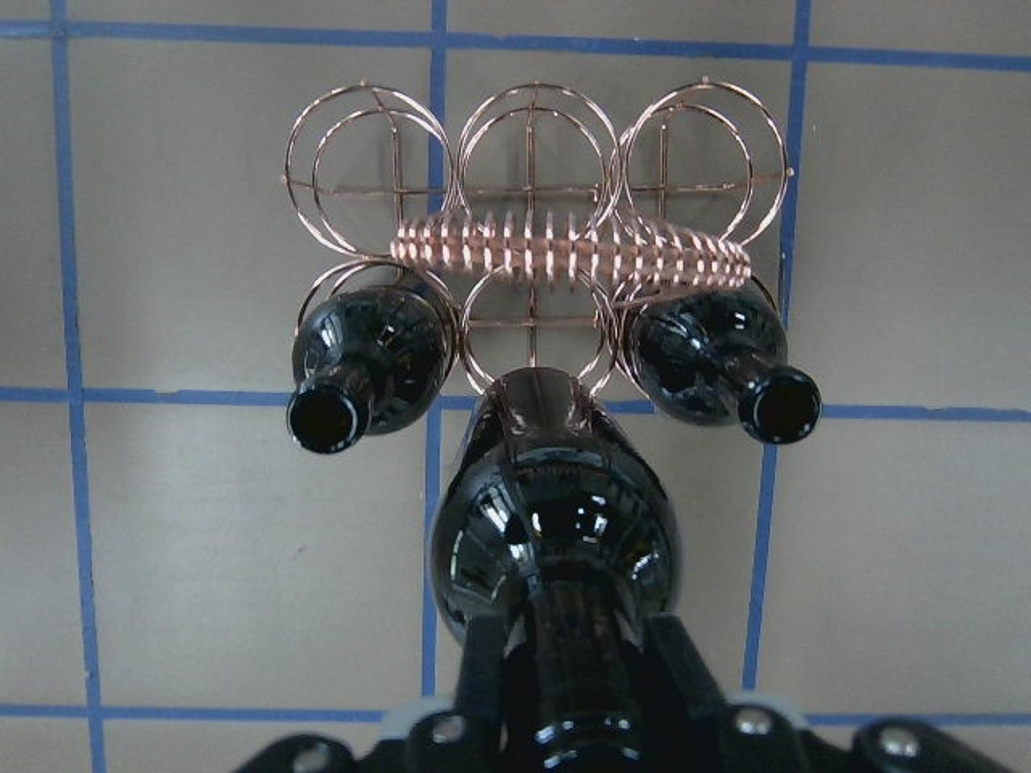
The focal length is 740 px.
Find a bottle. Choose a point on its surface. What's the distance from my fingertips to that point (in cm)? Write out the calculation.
Where the fingertips would meet: pixel (575, 661), depth: about 16.0 cm
Bottle: pixel (374, 350), depth: about 31.1 cm
Ahead = object depth - fingertip depth = 31.1 - 16.0 = 15.1 cm
Right of the fingertips: about -7.4 cm
Down from the fingertips: about -7.3 cm
Distance = sqrt(ahead^2 + right^2 + down^2) = sqrt(15.1^2 + (-7.4)^2 + (-7.3)^2) = 18.3 cm
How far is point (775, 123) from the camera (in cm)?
49.3
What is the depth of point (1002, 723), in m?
0.57
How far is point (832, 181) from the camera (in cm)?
49.9
